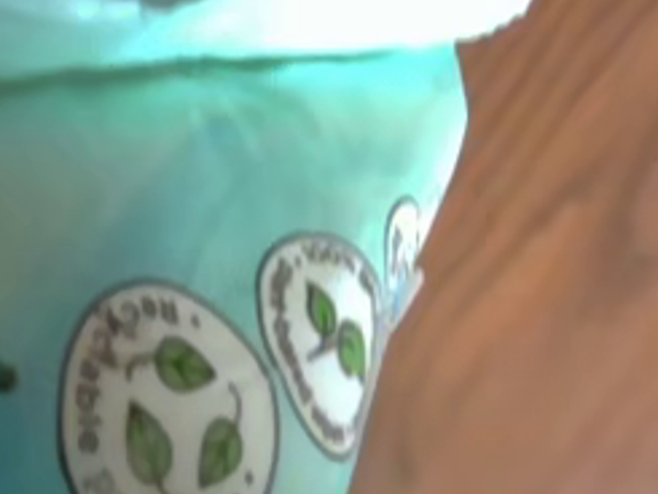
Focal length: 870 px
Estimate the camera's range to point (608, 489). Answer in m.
Point (608, 489) sits about 0.307 meters away.
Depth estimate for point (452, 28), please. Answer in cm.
It's 20.7 centimeters away.
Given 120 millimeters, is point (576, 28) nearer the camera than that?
No
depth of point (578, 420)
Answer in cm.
It's 28.8 centimeters away.
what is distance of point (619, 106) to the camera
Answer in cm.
28.8 centimeters, roughly.
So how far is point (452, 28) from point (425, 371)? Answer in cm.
Around 8.3 centimeters, point to point.
